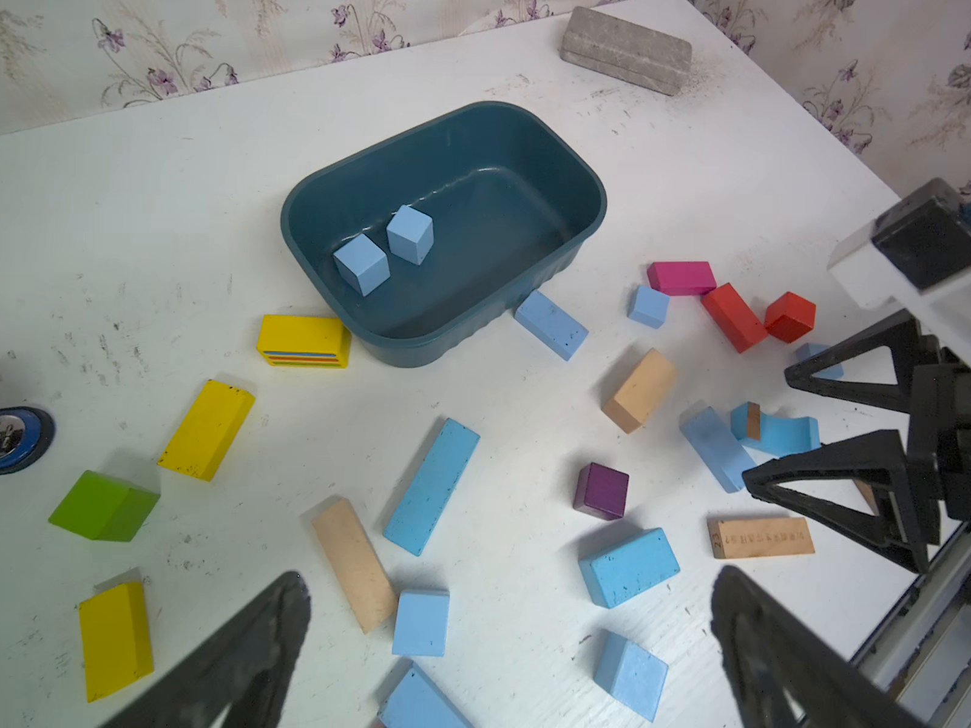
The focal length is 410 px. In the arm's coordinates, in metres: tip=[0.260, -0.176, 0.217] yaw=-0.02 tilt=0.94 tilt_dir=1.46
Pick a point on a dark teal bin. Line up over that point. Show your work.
Dark teal bin: pixel (567, 182)
Going straight down, the gripper lands at: (475, 583)
Offset right in the image ≈ 0.070 m
Offset up in the image ≈ 0.312 m
Image right, in the arm's axes = (cos(yaw), sin(yaw)) = (cos(-0.02), sin(-0.02)) = (1.000, -0.020)
Image up, in the arm's axes = (-sin(yaw), cos(yaw)) = (0.020, 1.000)
Move = offset right × image right + offset up × image up = 0.070 × (1.000, -0.020) + 0.312 × (0.020, 1.000) = (0.076, 0.311) m
New position = tip + move = (0.260, -0.176) + (0.076, 0.311) = (0.336, 0.135) m
Length of the move = √(0.076² + 0.311²) = 0.320 m
Lined up before the move (within 0.02 m)? 0.320 ≥ 0.02, so no
